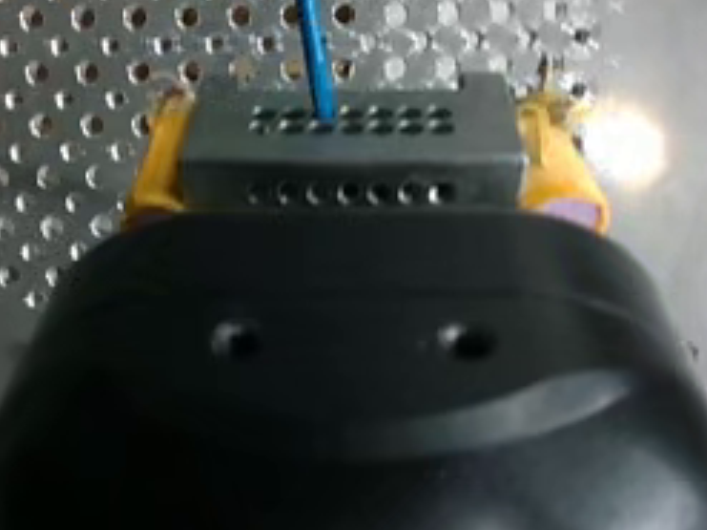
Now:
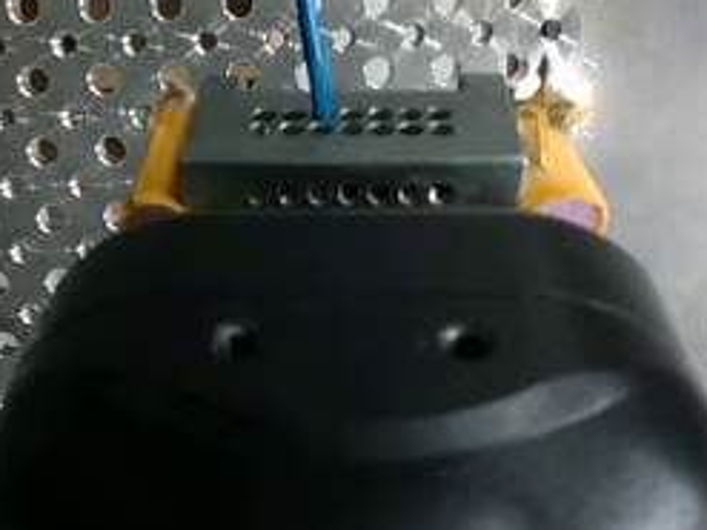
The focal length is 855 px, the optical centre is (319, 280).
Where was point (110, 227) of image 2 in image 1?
hidden
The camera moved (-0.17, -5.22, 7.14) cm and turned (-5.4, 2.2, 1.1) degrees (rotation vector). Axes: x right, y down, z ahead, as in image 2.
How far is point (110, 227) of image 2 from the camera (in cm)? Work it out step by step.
Same point in image 1: hidden, so can't triangulate
Depth by eye: about 26.4 cm
